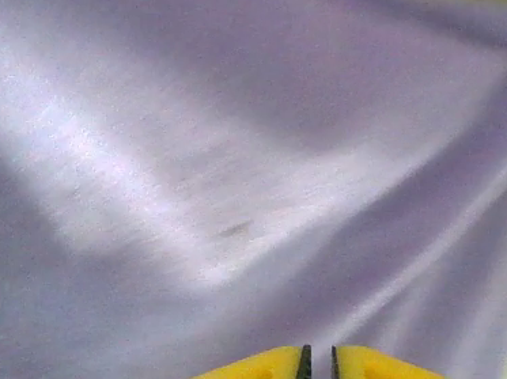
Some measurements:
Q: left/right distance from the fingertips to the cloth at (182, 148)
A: left by 1.3in
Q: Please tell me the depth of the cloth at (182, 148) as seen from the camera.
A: roughly 4.9in
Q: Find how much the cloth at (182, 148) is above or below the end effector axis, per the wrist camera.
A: up by 0.6in
